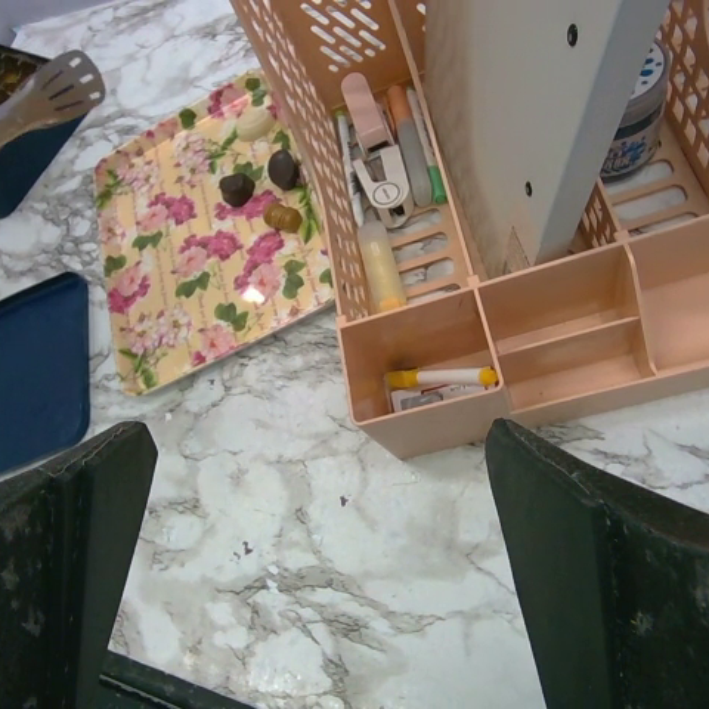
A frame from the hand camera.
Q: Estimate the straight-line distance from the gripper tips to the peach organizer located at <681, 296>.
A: About 29 centimetres from the peach organizer located at <681, 296>.
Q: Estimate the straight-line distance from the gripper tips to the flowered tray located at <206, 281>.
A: About 39 centimetres from the flowered tray located at <206, 281>.
